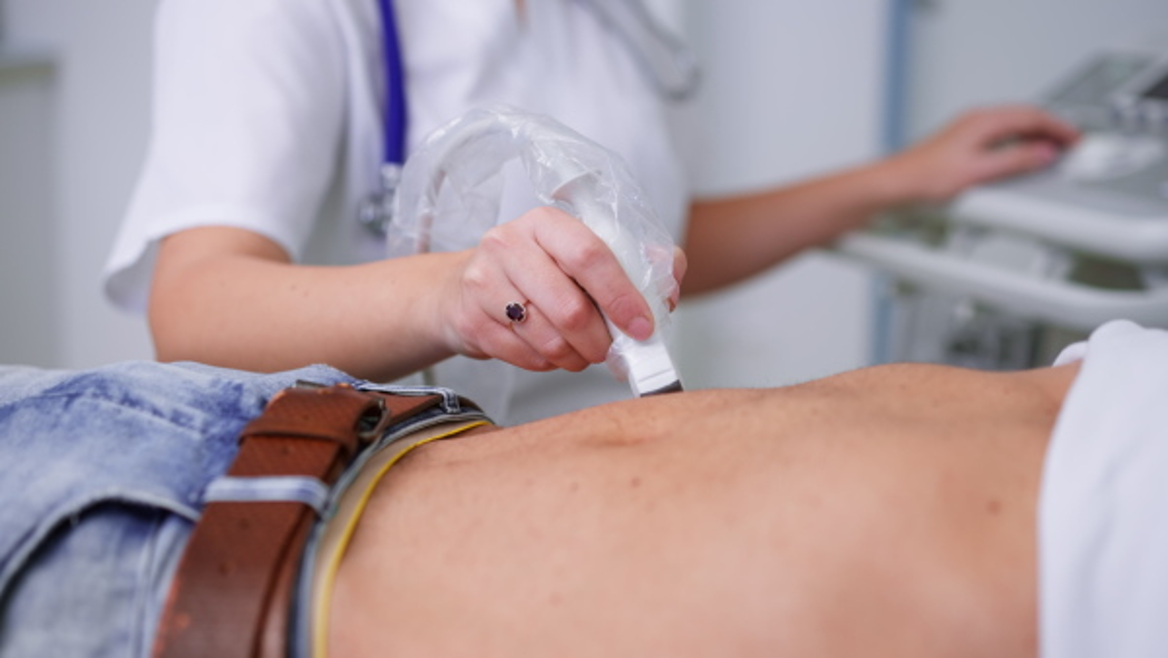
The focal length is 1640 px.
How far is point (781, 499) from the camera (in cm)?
64.5
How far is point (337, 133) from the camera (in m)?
0.96
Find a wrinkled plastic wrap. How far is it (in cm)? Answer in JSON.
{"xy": [557, 180], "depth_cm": 76.8}
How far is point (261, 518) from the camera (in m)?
0.64
